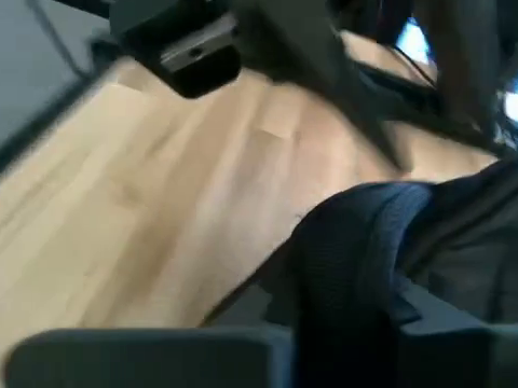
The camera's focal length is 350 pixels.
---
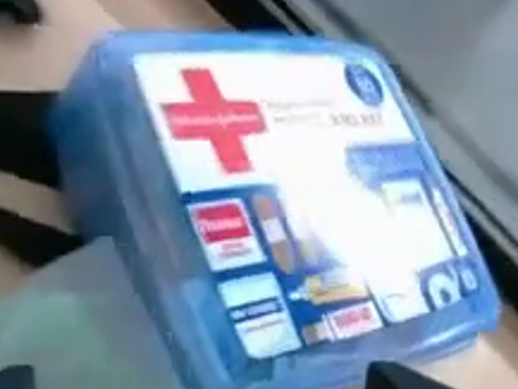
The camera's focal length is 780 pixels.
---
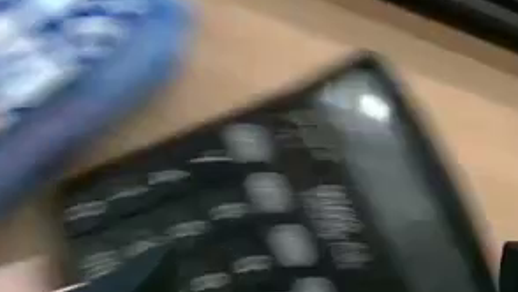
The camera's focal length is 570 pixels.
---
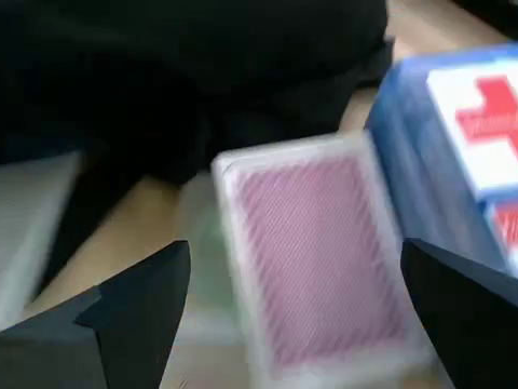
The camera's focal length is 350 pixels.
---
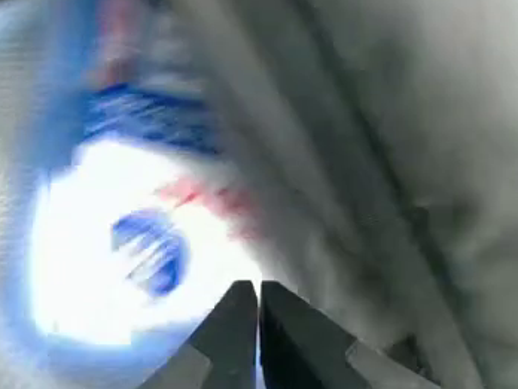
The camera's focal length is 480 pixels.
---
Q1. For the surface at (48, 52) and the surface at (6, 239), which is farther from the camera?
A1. The surface at (48, 52)

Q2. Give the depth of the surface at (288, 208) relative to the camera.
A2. 0.215 m

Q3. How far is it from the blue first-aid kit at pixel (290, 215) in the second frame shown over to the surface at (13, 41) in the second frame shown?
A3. 0.130 m

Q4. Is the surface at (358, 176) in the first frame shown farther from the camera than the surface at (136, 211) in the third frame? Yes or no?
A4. Yes

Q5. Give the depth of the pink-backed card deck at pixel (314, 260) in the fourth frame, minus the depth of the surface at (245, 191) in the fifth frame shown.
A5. -0.086 m

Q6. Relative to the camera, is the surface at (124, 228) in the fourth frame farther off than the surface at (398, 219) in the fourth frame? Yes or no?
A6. Yes

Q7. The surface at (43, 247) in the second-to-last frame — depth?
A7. 0.161 m

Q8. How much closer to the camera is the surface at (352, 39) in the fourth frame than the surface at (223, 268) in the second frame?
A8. 0.080 m

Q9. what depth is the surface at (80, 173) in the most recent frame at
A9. 0.193 m

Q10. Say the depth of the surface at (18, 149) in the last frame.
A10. 0.189 m

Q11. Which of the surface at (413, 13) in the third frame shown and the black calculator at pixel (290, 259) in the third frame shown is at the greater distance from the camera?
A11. The surface at (413, 13) in the third frame shown

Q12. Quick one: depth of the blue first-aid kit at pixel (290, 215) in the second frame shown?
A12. 0.261 m

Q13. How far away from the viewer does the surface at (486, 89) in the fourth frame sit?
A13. 0.122 m

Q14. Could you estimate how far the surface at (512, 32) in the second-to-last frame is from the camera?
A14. 0.207 m

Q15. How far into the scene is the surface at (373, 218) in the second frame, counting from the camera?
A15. 0.286 m

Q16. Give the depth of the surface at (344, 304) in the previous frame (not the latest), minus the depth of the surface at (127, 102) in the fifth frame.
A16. -0.085 m

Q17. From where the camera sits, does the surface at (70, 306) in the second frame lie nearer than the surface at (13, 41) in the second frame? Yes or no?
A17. Yes

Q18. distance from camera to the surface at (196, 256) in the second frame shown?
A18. 0.234 m

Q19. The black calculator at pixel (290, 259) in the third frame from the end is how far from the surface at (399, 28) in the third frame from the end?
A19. 0.121 m

